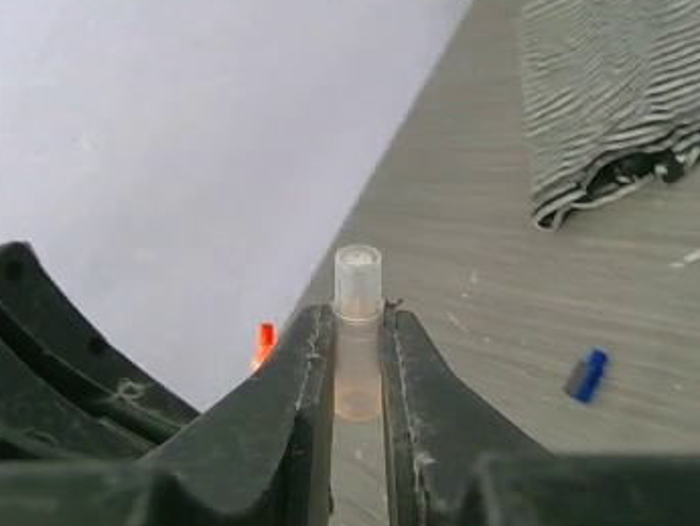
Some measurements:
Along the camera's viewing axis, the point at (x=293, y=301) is 89 cm out.
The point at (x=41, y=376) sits 23 cm from the camera.
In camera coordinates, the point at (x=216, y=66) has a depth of 82 cm.
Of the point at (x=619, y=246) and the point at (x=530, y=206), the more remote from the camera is the point at (x=530, y=206).
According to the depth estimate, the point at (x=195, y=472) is 8 cm from the camera.
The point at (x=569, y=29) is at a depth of 70 cm.
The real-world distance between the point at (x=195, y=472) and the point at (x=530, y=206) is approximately 58 cm.
